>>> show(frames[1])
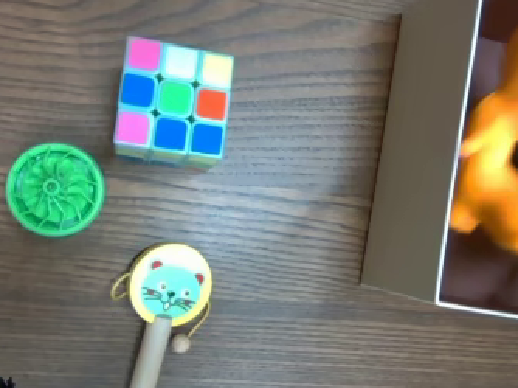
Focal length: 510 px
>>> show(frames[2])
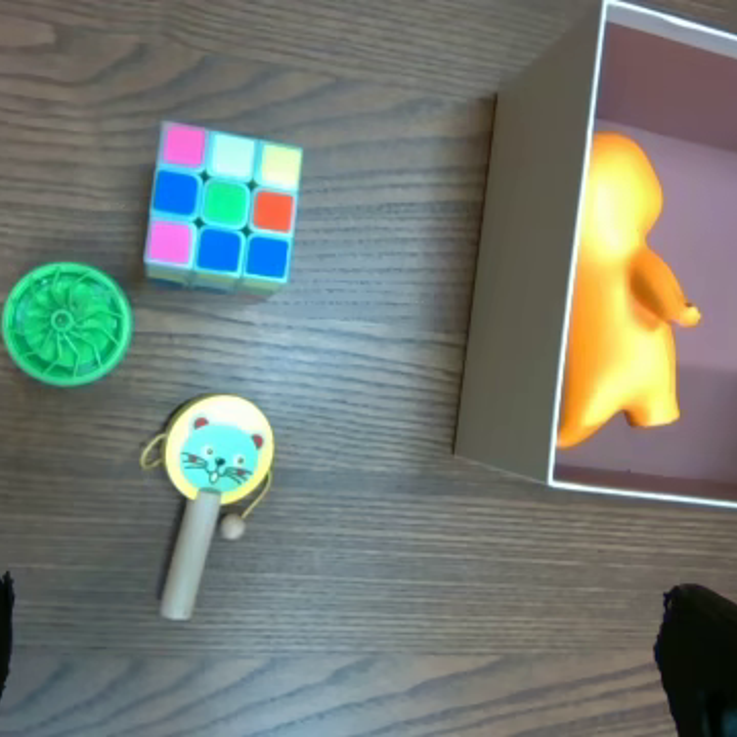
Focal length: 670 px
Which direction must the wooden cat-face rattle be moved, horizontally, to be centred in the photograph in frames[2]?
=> Right.
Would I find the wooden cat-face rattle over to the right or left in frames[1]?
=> Left.
